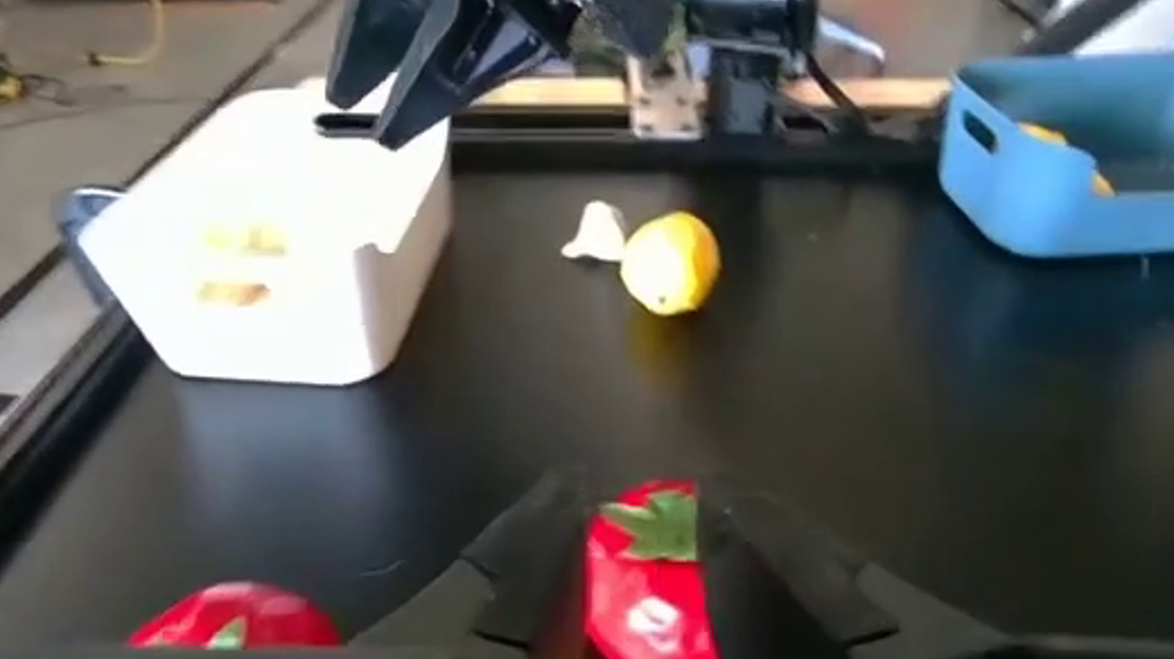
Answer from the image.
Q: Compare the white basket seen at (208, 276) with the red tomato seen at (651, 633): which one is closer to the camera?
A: red tomato
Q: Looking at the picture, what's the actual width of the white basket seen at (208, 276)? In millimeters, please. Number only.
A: 181
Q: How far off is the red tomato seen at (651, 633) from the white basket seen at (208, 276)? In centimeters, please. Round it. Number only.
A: 26
